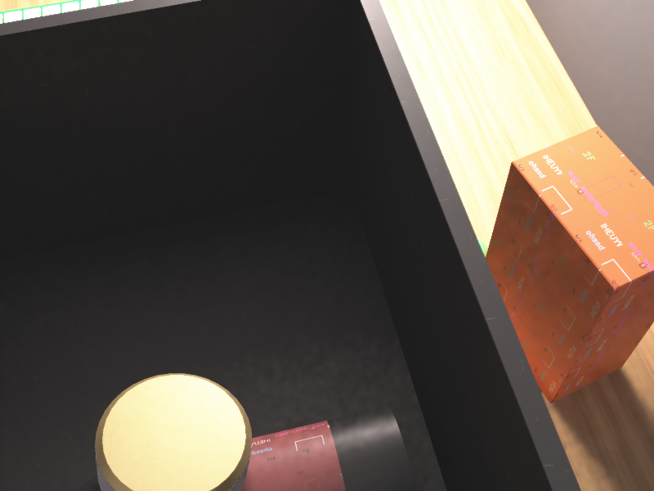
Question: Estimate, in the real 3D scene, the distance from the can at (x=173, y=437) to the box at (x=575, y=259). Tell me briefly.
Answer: Going straight from the can at (x=173, y=437) to the box at (x=575, y=259) covers 24.6 centimeters.

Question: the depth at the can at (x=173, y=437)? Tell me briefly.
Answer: The z-distance from the camera to the can at (x=173, y=437) is 42.1 centimeters.

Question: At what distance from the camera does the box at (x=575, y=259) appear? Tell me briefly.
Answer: The distance from the camera to the box at (x=575, y=259) is 43.8 centimeters.

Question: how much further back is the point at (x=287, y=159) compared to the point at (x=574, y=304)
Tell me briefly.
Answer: The difference in camera distance, the point at (x=287, y=159) minus the point at (x=574, y=304), is 14.5 centimeters.

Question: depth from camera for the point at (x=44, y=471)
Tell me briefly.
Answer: The camera is separated from the point at (x=44, y=471) by 53.0 centimeters.

